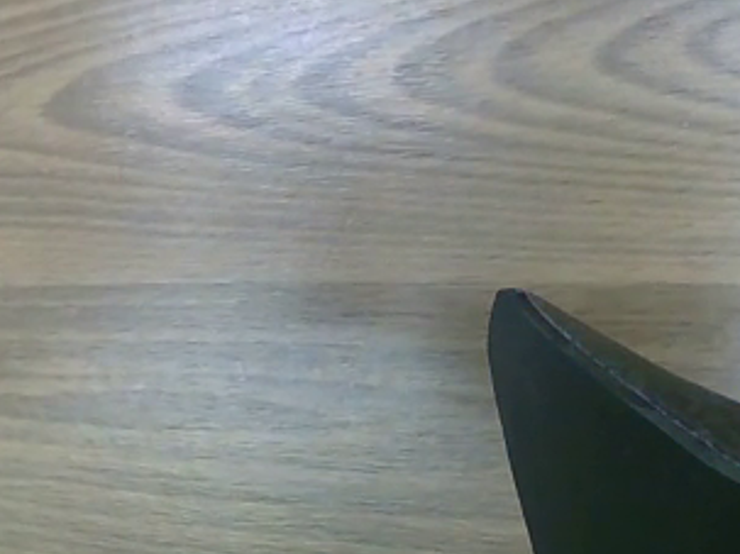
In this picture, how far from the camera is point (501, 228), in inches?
About 7.8 inches.
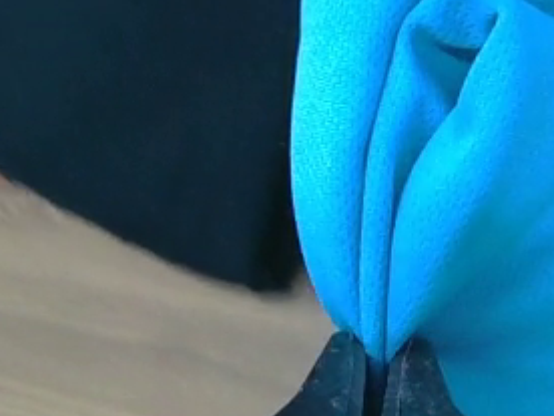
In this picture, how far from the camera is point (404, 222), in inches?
About 4.7 inches.
